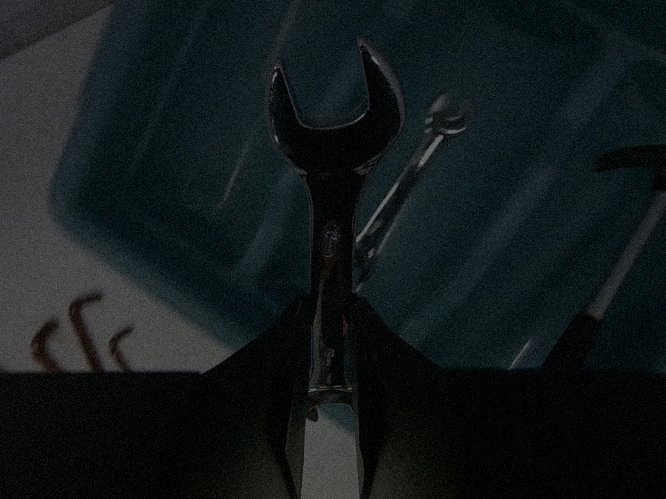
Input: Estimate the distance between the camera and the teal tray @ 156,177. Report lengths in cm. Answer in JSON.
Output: {"estimate_cm": 30.7}
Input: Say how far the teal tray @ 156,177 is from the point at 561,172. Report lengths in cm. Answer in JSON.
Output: {"estimate_cm": 28.7}
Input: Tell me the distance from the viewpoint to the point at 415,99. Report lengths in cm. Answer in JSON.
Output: {"estimate_cm": 28.3}
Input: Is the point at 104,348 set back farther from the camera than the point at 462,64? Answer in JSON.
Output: {"estimate": true}
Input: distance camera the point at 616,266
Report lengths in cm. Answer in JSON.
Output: {"estimate_cm": 25.8}
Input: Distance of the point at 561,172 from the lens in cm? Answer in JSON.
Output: {"estimate_cm": 27.1}
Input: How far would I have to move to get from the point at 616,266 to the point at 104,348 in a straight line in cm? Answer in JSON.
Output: {"estimate_cm": 43.4}
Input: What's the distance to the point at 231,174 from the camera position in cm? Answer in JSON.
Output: {"estimate_cm": 31.4}
